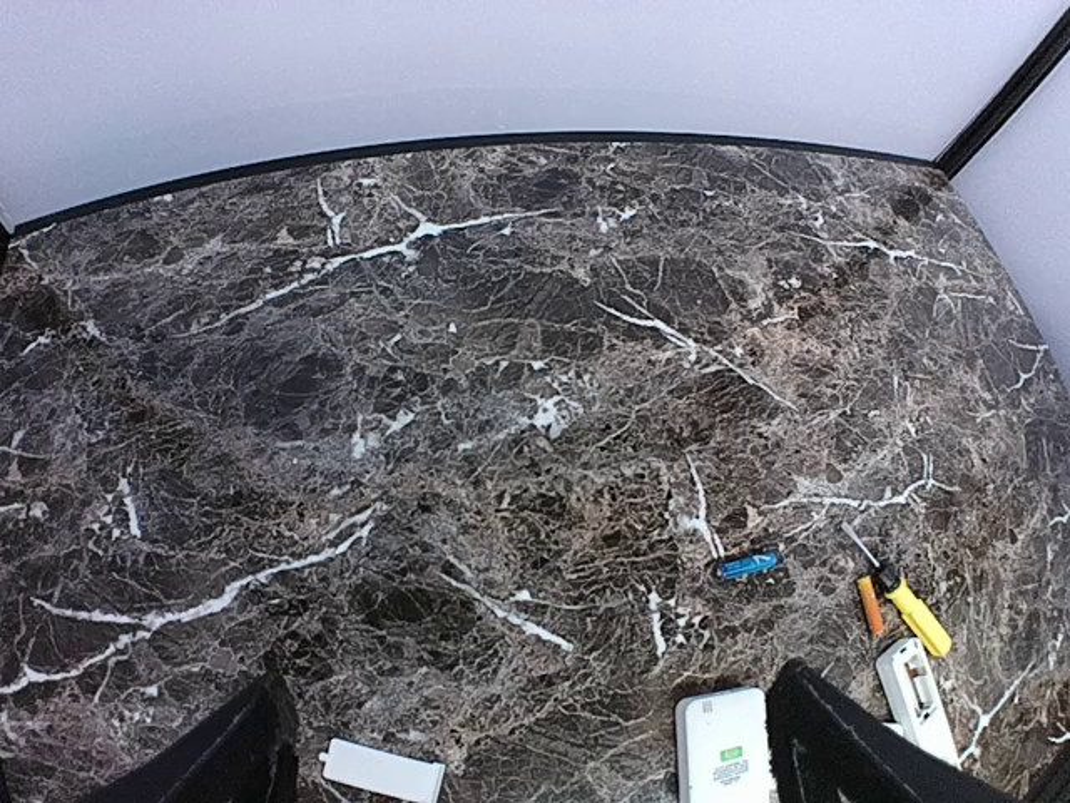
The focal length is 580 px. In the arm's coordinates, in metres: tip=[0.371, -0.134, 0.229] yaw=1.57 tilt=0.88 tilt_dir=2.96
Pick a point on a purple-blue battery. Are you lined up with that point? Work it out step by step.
Purple-blue battery: pixel (756, 564)
Going straight down, the gripper lands at: (448, 675)
Offset right in the image ≈ 0.190 m
Offset up in the image ≈ 0.059 m
Image right, in the arm's axes = (cos(yaw), sin(yaw)) = (cos(1.57), sin(1.57)) = (0.001, 1.000)
Image up, in the arm's axes = (-sin(yaw), cos(yaw)) = (-1.000, 0.001)
Move = offset right × image right + offset up × image up = 0.190 × (0.001, 1.000) + 0.059 × (-1.000, 0.001) = (-0.059, 0.190) m
New position = tip + move = (0.371, -0.134) + (-0.059, 0.190) = (0.312, 0.056) m
Distance to move = √((-0.059)² + 0.190²) = 0.199 m
Lined up (within 0.02 m)? 0.199 ≥ 0.02, so no
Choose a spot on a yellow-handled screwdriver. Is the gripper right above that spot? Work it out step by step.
Yellow-handled screwdriver: pixel (915, 611)
Going straight down, the gripper lands at: (448, 675)
Offset right in the image ≈ 0.329 m
Offset up in the image ≈ 0.012 m
Image right, in the arm's axes = (cos(yaw), sin(yaw)) = (cos(1.57), sin(1.57)) = (0.001, 1.000)
Image up, in the arm's axes = (-sin(yaw), cos(yaw)) = (-1.000, 0.001)
Move = offset right × image right + offset up × image up = 0.329 × (0.001, 1.000) + 0.012 × (-1.000, 0.001) = (-0.012, 0.329) m
New position = tip + move = (0.371, -0.134) + (-0.012, 0.329) = (0.359, 0.195) m
Distance to move = √((-0.012)² + 0.329²) = 0.329 m
Lined up (within 0.02 m)? 0.329 ≥ 0.02, so no
